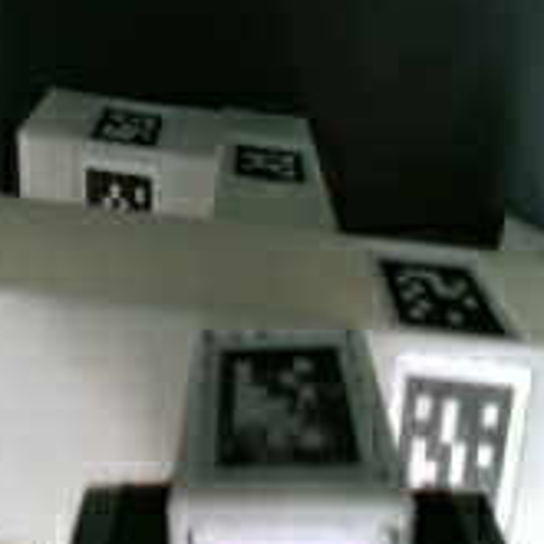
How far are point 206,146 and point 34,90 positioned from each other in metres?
0.068

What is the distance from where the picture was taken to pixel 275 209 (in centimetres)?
13.2

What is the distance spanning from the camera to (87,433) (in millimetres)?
96

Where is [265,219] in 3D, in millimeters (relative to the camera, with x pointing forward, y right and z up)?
(125, -2, 7)

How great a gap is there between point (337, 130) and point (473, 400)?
10.1cm

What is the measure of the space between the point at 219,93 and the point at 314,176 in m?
0.051

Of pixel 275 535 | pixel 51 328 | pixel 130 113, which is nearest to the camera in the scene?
pixel 275 535

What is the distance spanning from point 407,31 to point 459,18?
0.060 feet

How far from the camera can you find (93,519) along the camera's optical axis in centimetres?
7.0

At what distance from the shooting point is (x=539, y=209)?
0.200m

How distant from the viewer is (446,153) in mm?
194

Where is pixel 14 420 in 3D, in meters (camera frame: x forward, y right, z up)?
(0.095, -0.047, -0.015)

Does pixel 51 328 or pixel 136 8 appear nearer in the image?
pixel 51 328

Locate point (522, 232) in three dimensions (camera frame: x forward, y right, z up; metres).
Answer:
(0.199, 0.093, 0.008)

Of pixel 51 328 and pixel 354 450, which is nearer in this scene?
pixel 354 450

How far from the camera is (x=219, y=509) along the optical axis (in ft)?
0.204

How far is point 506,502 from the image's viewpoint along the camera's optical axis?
0.104 metres

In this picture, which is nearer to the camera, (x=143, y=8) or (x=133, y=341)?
(x=133, y=341)

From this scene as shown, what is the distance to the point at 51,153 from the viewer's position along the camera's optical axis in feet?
0.507

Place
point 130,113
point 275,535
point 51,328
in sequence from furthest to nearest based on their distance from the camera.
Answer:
point 130,113 > point 51,328 > point 275,535

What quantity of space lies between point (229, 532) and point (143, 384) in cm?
3.7

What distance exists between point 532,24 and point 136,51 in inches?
5.45

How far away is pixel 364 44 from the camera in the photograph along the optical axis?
0.184 metres
